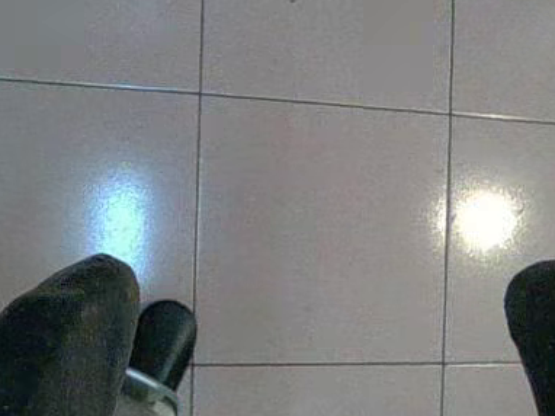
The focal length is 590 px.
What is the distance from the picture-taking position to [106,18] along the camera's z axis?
24.69 inches

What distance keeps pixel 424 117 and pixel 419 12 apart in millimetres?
124

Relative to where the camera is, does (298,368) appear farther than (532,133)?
No

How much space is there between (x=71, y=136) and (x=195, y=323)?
0.24 metres

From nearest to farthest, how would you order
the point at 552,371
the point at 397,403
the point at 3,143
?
the point at 552,371, the point at 3,143, the point at 397,403

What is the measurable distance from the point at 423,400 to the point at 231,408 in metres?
0.23

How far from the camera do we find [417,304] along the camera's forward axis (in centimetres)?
69.3

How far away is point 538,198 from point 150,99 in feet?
1.59

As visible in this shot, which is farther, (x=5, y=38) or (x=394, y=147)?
(x=394, y=147)

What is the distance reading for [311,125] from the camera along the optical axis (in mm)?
673

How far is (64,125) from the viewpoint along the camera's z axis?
0.61m

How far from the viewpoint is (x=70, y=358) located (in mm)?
70

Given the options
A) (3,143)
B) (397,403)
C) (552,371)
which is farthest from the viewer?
(397,403)

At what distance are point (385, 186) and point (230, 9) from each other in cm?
26.6

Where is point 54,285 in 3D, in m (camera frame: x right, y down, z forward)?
(-0.033, 0.011, 0.085)

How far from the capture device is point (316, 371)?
0.66 metres

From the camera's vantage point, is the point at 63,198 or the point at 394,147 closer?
the point at 63,198

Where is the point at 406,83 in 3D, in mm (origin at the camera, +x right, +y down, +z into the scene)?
(152, -146, 702)

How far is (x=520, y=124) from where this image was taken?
0.73 meters

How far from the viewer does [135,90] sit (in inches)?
24.81

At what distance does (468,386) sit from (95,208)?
1.598 feet

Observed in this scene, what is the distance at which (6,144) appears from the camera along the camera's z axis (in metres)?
0.60

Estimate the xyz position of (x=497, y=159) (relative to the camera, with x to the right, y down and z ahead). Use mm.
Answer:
(271, -59, 725)
